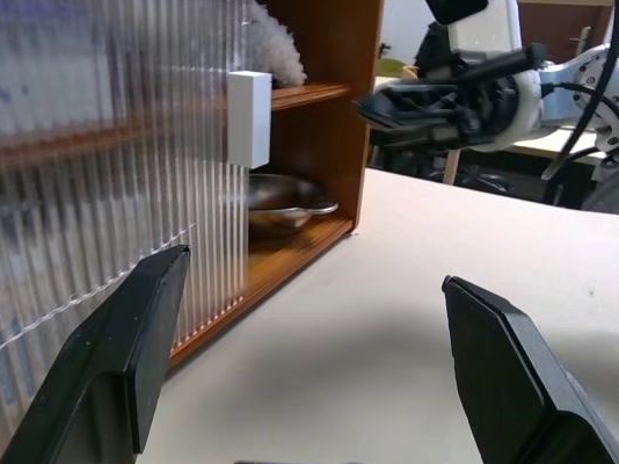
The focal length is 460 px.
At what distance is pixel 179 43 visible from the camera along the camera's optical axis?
0.788ft

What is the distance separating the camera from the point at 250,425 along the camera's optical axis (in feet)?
0.89

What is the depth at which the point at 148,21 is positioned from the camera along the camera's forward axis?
0.22 m

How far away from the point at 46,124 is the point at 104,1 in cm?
6.1

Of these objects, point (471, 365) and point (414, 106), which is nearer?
point (471, 365)

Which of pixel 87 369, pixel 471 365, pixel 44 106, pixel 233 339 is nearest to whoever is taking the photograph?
pixel 87 369

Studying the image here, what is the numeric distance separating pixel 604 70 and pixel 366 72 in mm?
204

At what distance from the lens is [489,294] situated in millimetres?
97

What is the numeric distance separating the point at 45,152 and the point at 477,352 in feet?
0.61

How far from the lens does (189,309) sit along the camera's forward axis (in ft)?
1.01

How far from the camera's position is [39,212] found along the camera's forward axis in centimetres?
19.6

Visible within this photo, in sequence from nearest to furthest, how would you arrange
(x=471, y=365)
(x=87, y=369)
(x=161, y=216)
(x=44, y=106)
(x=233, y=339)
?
1. (x=87, y=369)
2. (x=471, y=365)
3. (x=44, y=106)
4. (x=161, y=216)
5. (x=233, y=339)

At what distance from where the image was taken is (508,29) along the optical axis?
316mm

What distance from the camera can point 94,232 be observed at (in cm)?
22.3

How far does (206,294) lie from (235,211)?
0.202ft

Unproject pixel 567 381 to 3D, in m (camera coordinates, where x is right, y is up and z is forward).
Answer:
(0.041, -0.024, 0.073)

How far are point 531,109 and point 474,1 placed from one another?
79 mm

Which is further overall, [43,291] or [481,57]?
[481,57]

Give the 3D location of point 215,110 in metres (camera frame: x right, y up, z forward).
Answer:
(-0.057, 0.073, 0.276)

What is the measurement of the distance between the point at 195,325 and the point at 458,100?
23.2 centimetres

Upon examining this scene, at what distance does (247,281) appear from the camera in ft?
1.20

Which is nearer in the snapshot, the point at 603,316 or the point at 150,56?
the point at 150,56

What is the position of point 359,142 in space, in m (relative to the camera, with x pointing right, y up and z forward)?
(0.052, 0.093, 0.480)
